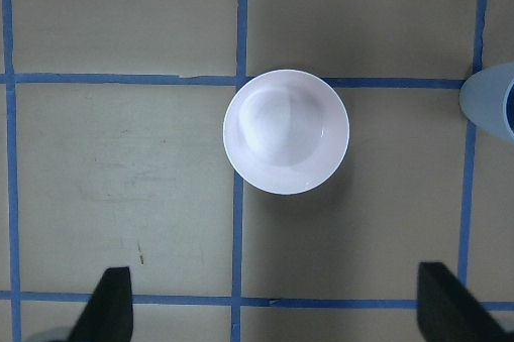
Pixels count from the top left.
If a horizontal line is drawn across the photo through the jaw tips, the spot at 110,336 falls below it.
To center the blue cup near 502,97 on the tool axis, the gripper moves 20.8cm to the right and 4.1cm up.
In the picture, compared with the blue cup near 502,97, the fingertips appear lower.
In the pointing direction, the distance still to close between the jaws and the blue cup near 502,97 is 23.0cm.
